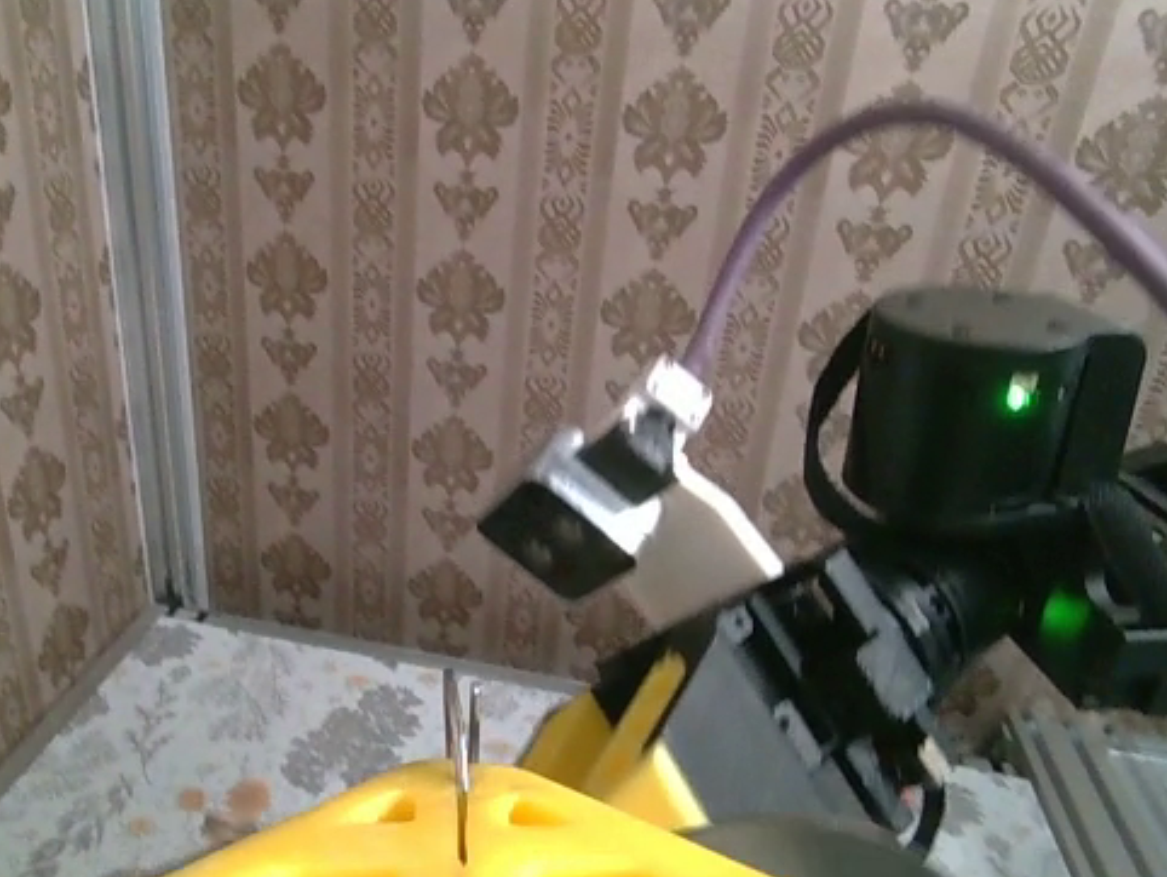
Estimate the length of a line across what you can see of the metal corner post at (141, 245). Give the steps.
True span ≈ 5.2 cm
Endpoints: (113, 248), (180, 241)
Span in the image = √((180 − 113)² + (248 − 241)²) = 67 px
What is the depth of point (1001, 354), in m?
0.25
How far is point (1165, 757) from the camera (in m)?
0.71
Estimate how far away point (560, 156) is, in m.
0.66
